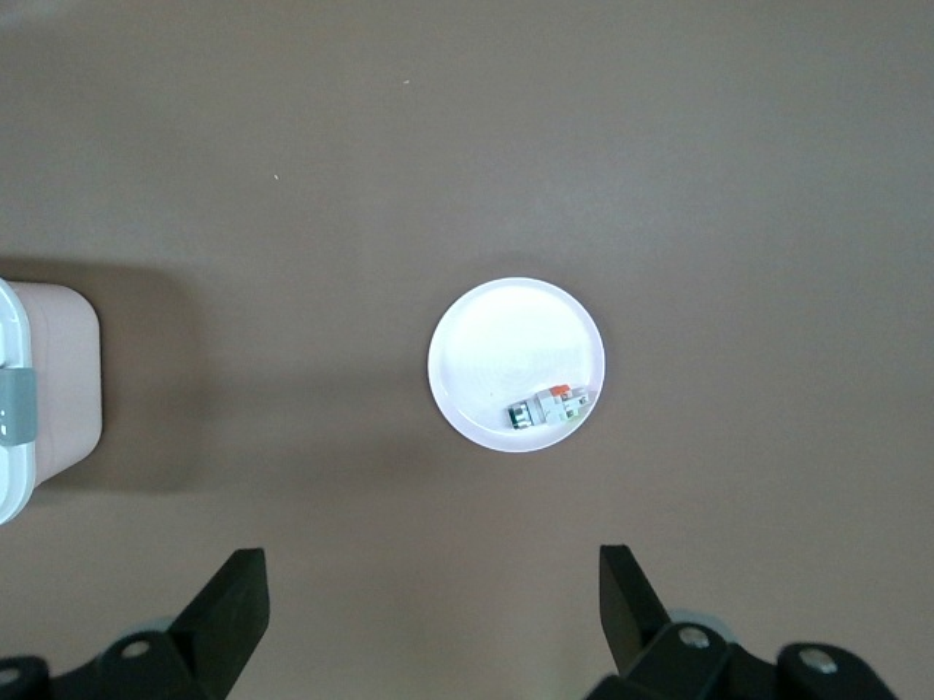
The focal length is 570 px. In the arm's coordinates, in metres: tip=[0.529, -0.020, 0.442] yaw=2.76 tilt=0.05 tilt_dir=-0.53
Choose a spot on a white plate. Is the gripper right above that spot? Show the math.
White plate: at (517, 339)
Spot straight below the gripper: (478, 362)
Error right in the picture ~ 0.042 m
Error up in the picture ~ 0.026 m
Picture right, in the arm's axes = (cos(yaw), sin(yaw)) = (cos(2.76), sin(2.76)) = (-0.928, 0.372)
Picture up, in the arm's axes = (-sin(yaw), cos(yaw)) = (-0.372, -0.928)
Move = error right * picture right + error up * picture up = 0.042 * (-0.928, 0.372) + 0.026 * (-0.372, -0.928) = (-0.049, -0.009) m
Goal = tip + move = (0.529, -0.020) + (-0.049, -0.009) = (0.480, -0.029) m
Distance to move = sqrt((-0.049)**2 + (-0.009)**2) = 0.050 m
Lined up (within 0.02 m)? 0.050 >= 0.02, so no
